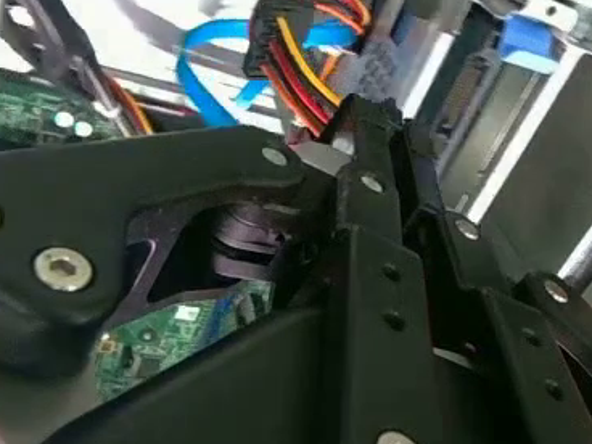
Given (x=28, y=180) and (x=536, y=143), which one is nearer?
(x=28, y=180)

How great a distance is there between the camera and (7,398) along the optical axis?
6.7 cm

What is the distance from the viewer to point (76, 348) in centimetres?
7.0

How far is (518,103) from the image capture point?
19.9 centimetres

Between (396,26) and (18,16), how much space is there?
0.406 feet

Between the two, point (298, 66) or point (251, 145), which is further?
point (298, 66)

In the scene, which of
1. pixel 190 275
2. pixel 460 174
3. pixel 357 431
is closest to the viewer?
pixel 357 431

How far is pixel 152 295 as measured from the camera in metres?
0.103

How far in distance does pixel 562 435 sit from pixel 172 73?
0.293m

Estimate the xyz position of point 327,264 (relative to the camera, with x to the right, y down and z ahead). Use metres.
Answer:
(0.005, 0.006, 0.094)

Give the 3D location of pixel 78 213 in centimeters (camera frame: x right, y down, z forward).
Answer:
(-2.6, -0.1, 7.9)

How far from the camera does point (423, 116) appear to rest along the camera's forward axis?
7.93 inches

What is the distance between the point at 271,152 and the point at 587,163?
17.2cm

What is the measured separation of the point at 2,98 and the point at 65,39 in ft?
0.446

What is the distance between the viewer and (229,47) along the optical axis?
329mm

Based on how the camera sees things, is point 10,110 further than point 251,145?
Yes

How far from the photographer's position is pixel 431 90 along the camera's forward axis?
19.8cm

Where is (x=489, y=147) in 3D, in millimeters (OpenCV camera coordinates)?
(64, -25, 206)

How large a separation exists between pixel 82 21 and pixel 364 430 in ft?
0.957

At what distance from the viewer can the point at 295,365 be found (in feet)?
0.258

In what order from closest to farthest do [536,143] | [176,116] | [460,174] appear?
[460,174], [536,143], [176,116]

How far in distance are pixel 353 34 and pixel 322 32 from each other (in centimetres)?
1.9

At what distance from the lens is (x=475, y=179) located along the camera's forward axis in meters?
0.213
